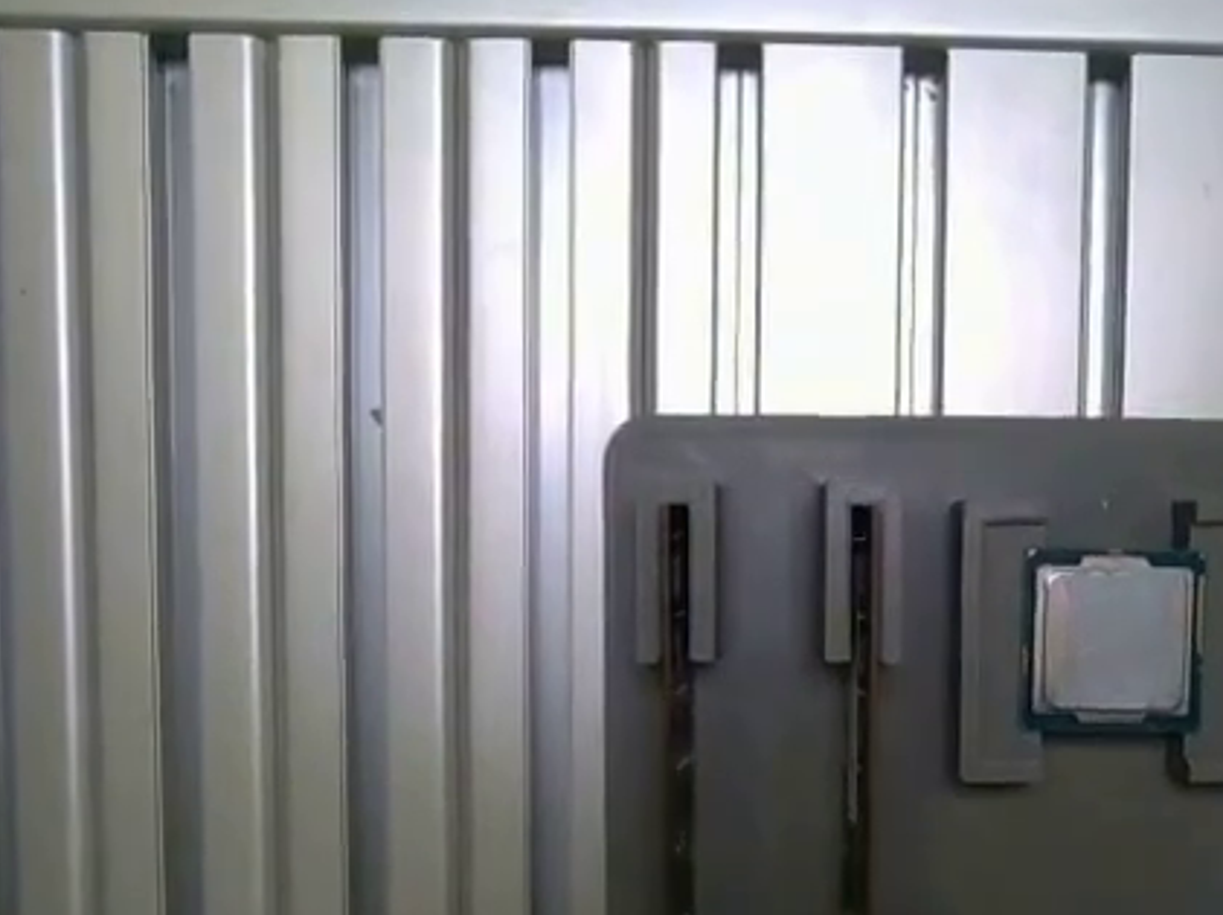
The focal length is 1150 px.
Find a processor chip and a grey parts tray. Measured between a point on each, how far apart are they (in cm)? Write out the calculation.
Processor chip: at (1111, 640), depth ≈ 22.9 cm
Grey parts tray: at (1209, 867), depth ≈ 24.4 cm
Gap across the image ≈ 5.5 cm
Depth gap = 24.4 - 22.9 = 1.5 cm
Total distance = sqrt(gap across the image^2 + depth gap^2) = sqrt(5.5^2 + 1.5^2) = 5.7 cm
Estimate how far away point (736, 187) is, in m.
0.241
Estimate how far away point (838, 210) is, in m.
0.241
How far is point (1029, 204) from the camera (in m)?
0.241
